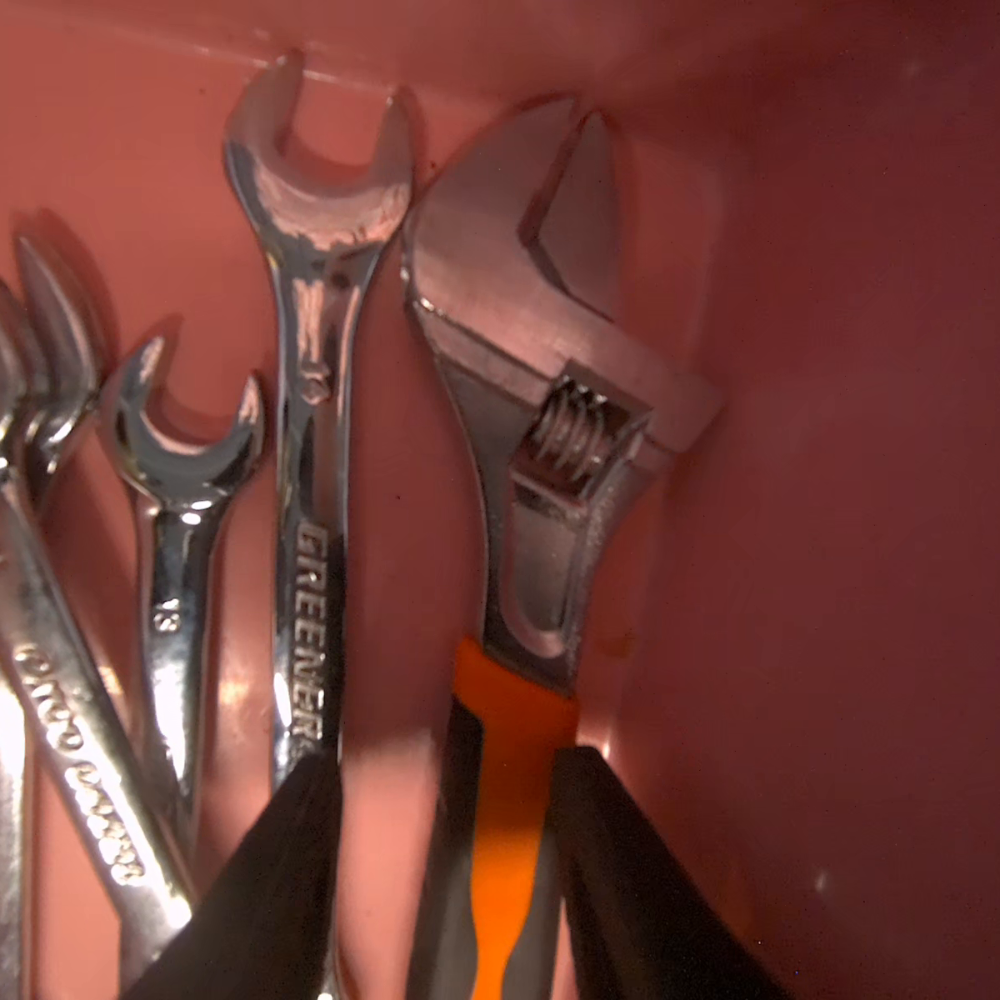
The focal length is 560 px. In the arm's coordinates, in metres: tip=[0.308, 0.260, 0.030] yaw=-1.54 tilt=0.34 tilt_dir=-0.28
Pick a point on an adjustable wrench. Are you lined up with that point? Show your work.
Adjustable wrench: at (582, 414)
Where the gripper would land: (433, 796)
Error right in the picture ≈ 0.025 m
Error up in the picture ≈ 0.061 m
Picture right, in the arm's axes = (cos(yaw), sin(yaw)) = (cos(-1.54), sin(-1.54)) = (0.031, -1.000)
Picture up, in the arm's axes = (-sin(yaw), cos(yaw)) = (1.000, 0.031)
Move = error right * picture right + error up * picture up = 0.025 * (0.031, -1.000) + 0.061 * (1.000, 0.031) = (0.062, -0.023) m
New position = tip + move = (0.308, 0.260) + (0.062, -0.023) = (0.370, 0.237) m
Distance to move = sqrt(0.062^2 + (-0.023)^2) = 0.066 m
Lined up (within 0.02 m)? 0.066 >= 0.02, so no
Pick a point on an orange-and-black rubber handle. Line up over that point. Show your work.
Orange-and-black rubber handle: at (487, 907)
Where the gripper would land: (433, 796)
Error right in the picture ≈ 0.009 m
Error up in the picture ≈ -0.017 m
Picture right, in the arm's axes = (cos(yaw), sin(yaw)) = (cos(-1.54), sin(-1.54)) = (0.031, -1.000)
Picture up, in the arm's axes = (-sin(yaw), cos(yaw)) = (1.000, 0.031)
Move = error right * picture right + error up * picture up = 0.009 * (0.031, -1.000) + (-0.017) * (1.000, 0.031) = (-0.017, -0.010) m
New position = tip + move = (0.308, 0.260) + (-0.017, -0.010) = (0.291, 0.250) m
Distance to move = sqrt((-0.017)^2 + (-0.010)^2) = 0.01972 m
Lined up to begin with (within 0.02 m)? 0.01972 < 0.02, so yes
